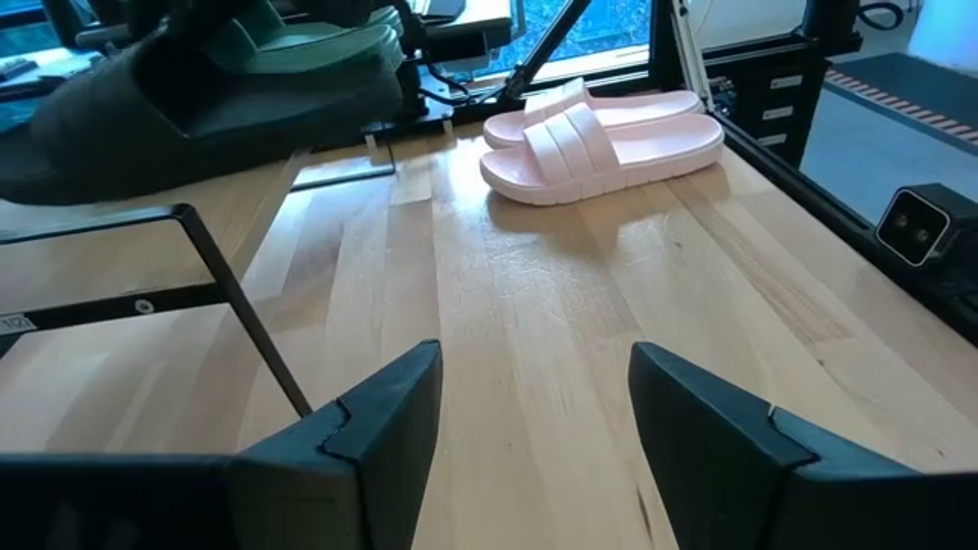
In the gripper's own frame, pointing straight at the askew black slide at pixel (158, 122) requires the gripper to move up.
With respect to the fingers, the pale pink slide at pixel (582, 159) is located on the right.
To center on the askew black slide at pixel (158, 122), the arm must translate left.
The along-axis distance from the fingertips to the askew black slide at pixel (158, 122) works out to 0.18 metres.
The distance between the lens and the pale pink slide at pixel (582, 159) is 0.48 metres.
